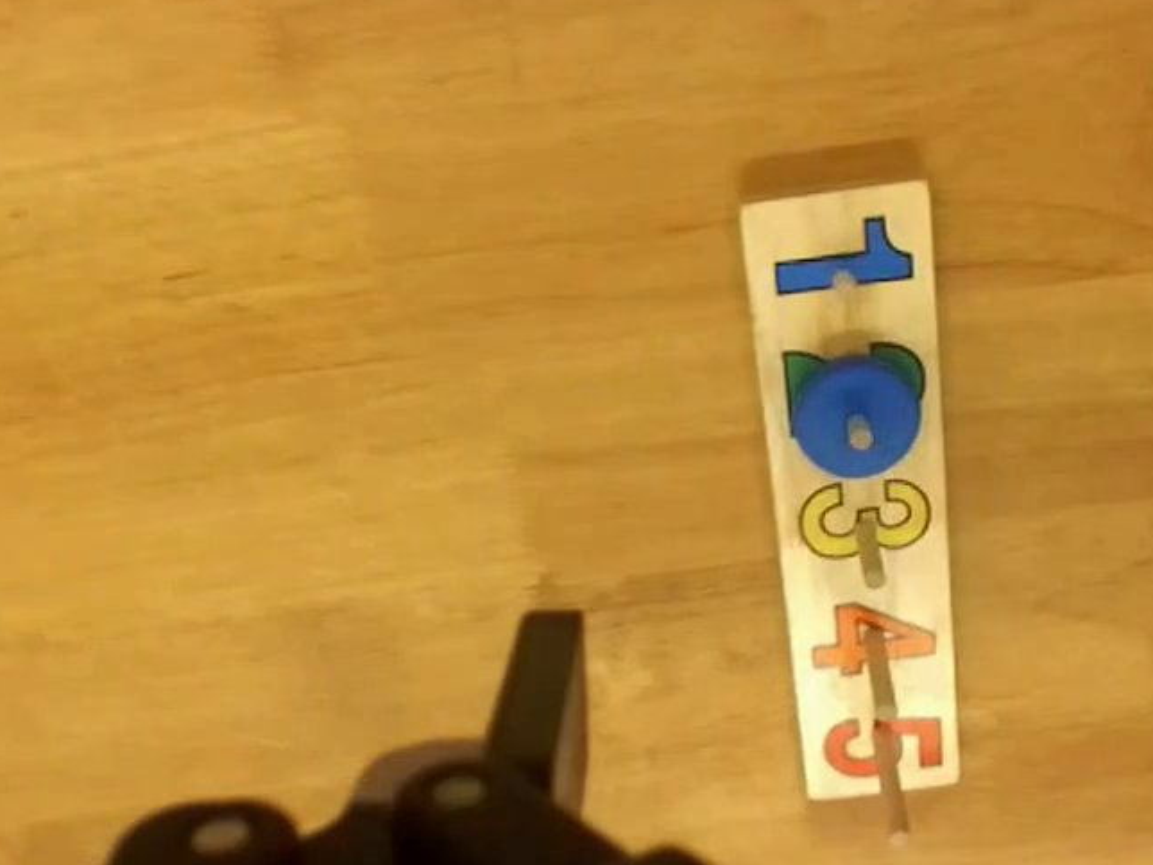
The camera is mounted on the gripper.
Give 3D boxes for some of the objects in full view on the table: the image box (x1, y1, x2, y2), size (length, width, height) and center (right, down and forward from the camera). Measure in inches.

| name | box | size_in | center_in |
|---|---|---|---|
| wooden number peg board | [739, 181, 960, 829] | [8.5, 2.2, 0.7] | [3.6, 1.2, 16.2] |

